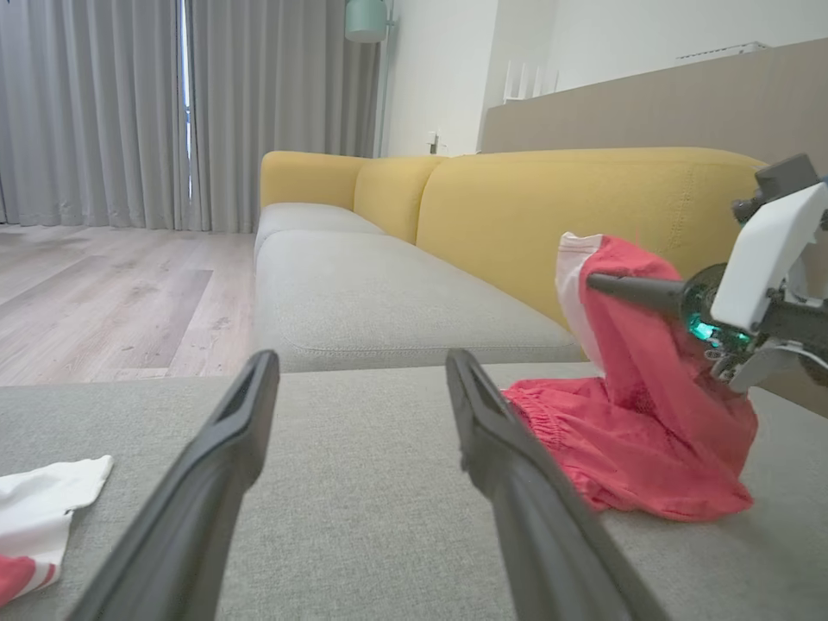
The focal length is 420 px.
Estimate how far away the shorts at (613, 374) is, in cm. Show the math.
Real span ≈ 20.6 cm
Edge pixels: (555, 271), (697, 521)
Apparent span = √((697 − 555)² + (521 − 271)²) = 288 px
Depth = focal length × real span ÷ apparent span = 420 × 20.6 ÷ 288 = 30.0 cm
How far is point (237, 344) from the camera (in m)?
1.430
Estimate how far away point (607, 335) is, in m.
0.313
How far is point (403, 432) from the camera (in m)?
0.345
